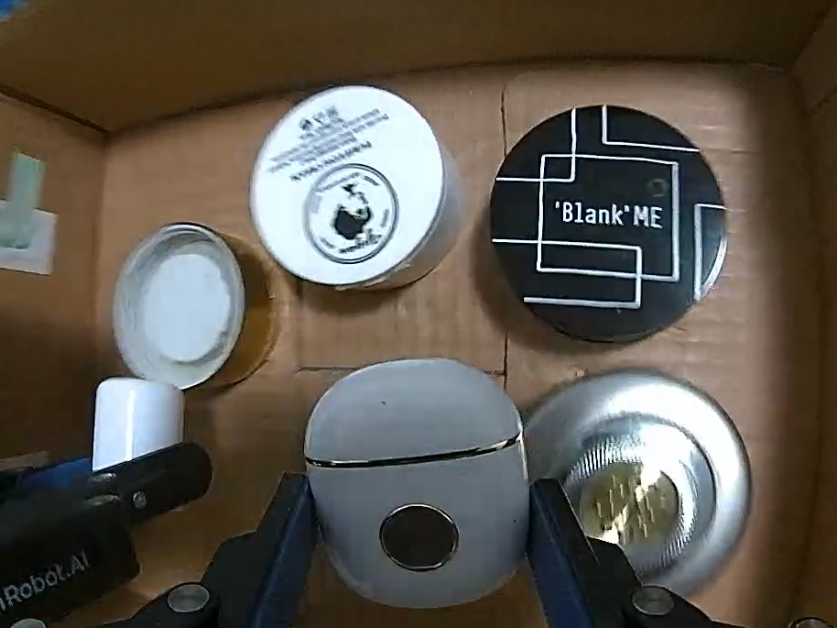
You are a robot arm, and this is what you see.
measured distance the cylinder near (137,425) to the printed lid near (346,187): 10.0cm
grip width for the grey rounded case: 4.3cm
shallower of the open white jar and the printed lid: the printed lid
